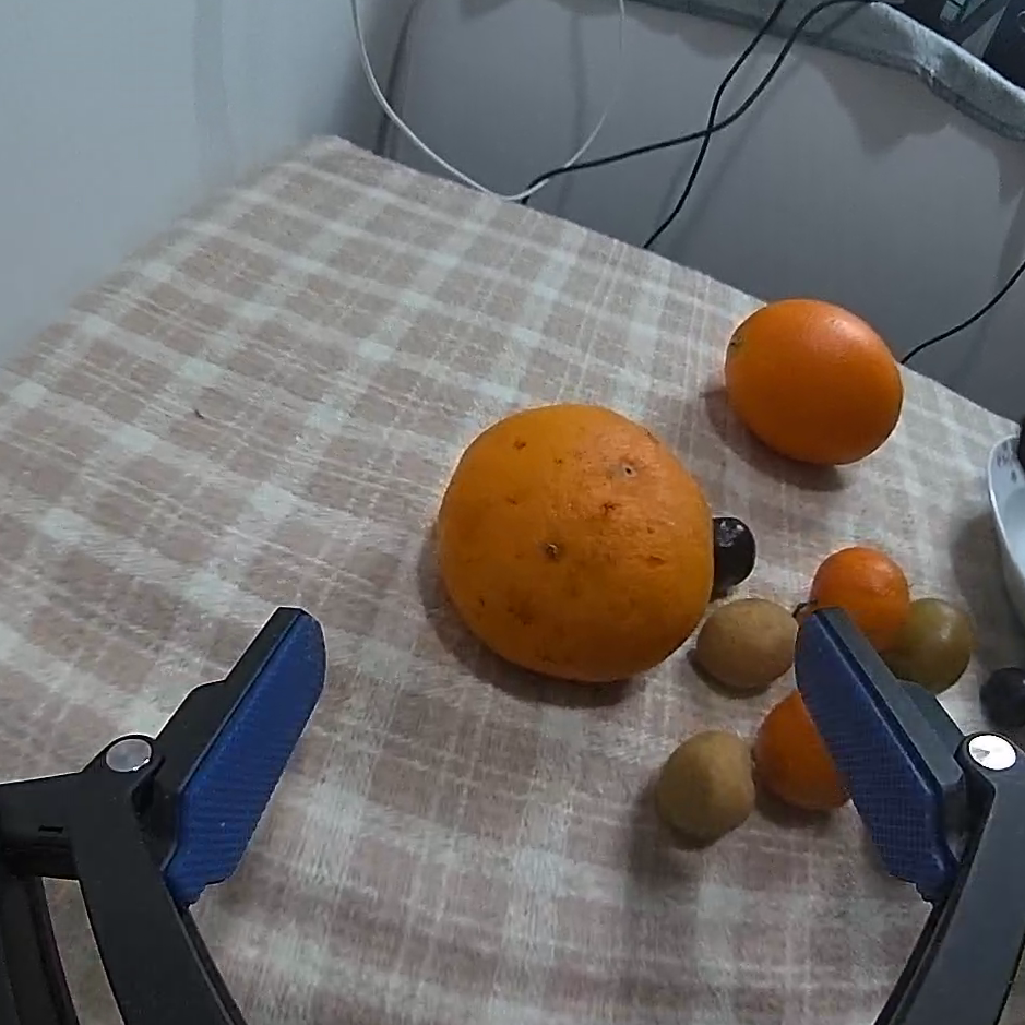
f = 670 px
- Would the large orange seen at column 571, row 532 be narrow enough to fit between fingers spread 9.9cm apart?
- Yes.
- To bring the large orange seen at column 571, row 532 to the dark fruit seen at column 1013, row 694, is the motion to the right or to the left in the image?
- Right.
- which way does the large orange seen at column 571, row 532 move in the image to get to the dark fruit seen at column 1013, row 694, up or down?
- Down.
